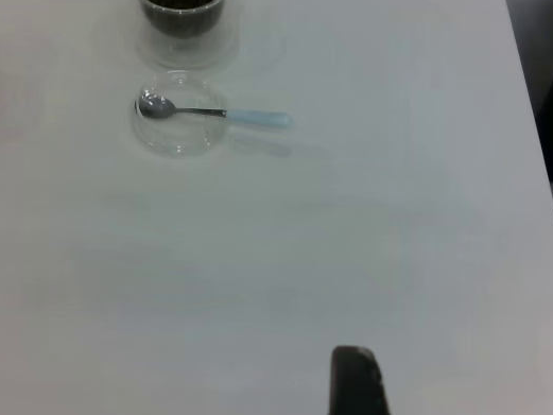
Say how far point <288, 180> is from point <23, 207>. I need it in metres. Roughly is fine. 0.22 metres
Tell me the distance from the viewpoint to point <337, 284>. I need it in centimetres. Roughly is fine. 51 centimetres
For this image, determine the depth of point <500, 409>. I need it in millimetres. 466 millimetres
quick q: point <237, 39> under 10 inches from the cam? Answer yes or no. no
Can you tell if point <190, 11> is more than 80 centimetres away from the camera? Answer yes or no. no
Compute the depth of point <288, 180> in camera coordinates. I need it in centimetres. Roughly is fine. 55 centimetres
